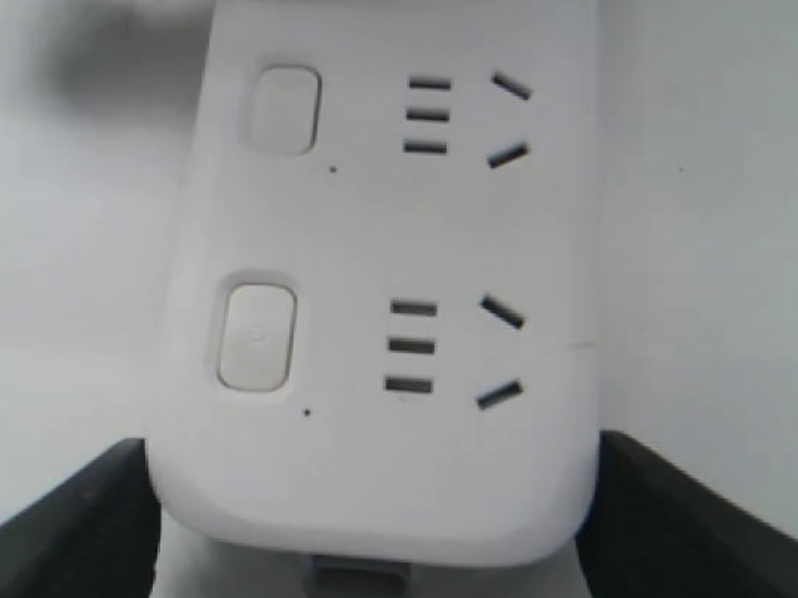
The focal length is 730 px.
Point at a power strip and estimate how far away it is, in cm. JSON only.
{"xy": [377, 386], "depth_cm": 10.4}
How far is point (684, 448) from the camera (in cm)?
14.1
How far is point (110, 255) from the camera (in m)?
0.153
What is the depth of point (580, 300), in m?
0.109
